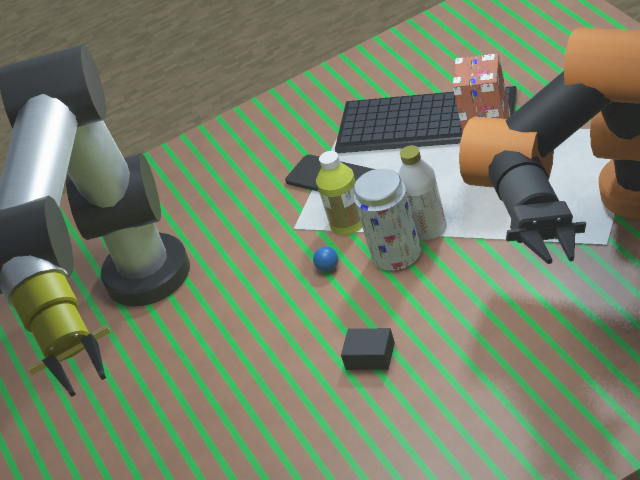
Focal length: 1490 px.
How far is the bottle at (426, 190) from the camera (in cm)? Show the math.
True size ≈ 4.6 cm
Edges: (408, 196), (437, 187)
Size in the image = √((437 − 408)² + (196 − 187)²) = 30 px
Depth = focal length × true size / size in the image = 1490 × 4.6 / 30 = 228.5 cm
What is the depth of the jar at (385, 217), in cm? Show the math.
True size ≈ 16.0 cm
Edges: (373, 170), (399, 269)
Size in the image = √((399 − 373)² + (269 − 170)²) = 102 px
Depth = focal length × true size / size in the image = 1490 × 16.0 / 102 = 233.7 cm
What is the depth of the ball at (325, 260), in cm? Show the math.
True size ≈ 3.9 cm
Edges: (325, 246), (325, 271)
Size in the image = 271 − 246 = 25 px
Depth = focal length × true size / size in the image = 1490 × 3.9 / 25 = 232.4 cm
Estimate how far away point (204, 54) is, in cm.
440.4
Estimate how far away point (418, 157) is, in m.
2.243
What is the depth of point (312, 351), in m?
2.210
